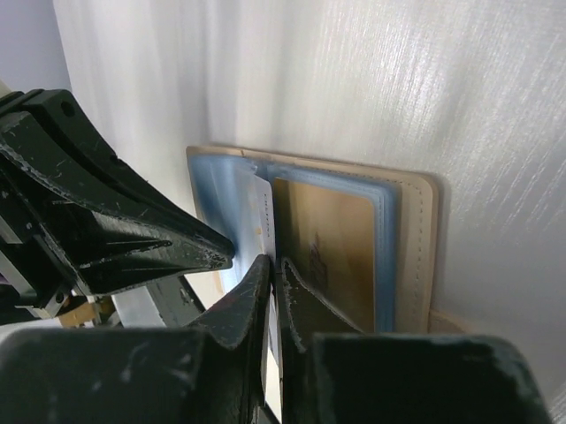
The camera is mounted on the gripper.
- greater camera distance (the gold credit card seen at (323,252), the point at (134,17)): the point at (134,17)
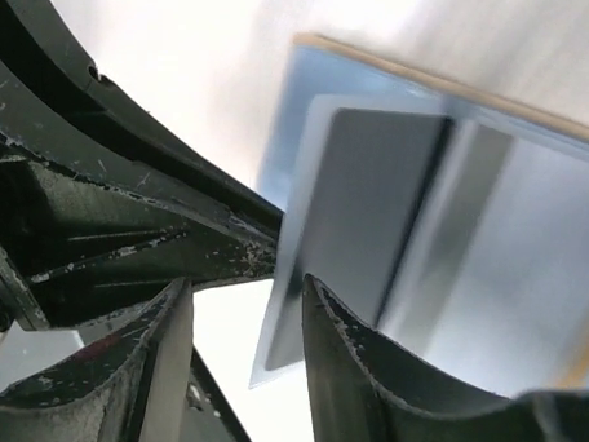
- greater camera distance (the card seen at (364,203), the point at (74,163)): the card seen at (364,203)
